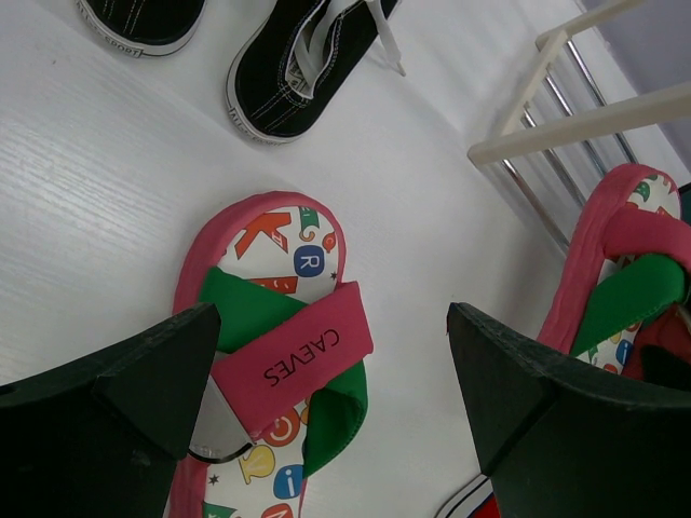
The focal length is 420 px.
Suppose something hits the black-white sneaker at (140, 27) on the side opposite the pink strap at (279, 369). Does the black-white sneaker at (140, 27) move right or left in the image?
Right
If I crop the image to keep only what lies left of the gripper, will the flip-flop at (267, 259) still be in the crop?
Yes
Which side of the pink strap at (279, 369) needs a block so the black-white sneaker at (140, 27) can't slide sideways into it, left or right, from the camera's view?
Left
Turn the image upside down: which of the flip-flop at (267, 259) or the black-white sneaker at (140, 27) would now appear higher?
The flip-flop
